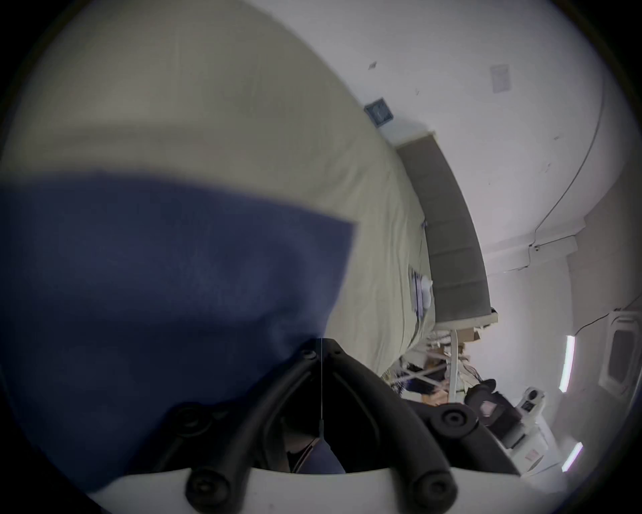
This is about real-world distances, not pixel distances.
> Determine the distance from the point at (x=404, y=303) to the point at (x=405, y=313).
2.5 centimeters
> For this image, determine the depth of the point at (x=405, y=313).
43.0 centimeters
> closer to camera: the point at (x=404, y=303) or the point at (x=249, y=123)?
The point at (x=249, y=123)
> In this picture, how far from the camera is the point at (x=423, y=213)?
88.7 centimeters
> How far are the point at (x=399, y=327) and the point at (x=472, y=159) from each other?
167.4 centimeters
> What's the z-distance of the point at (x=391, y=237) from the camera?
42.7 centimeters
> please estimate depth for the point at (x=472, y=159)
113.7 centimeters
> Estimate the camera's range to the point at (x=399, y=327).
37.5 centimeters
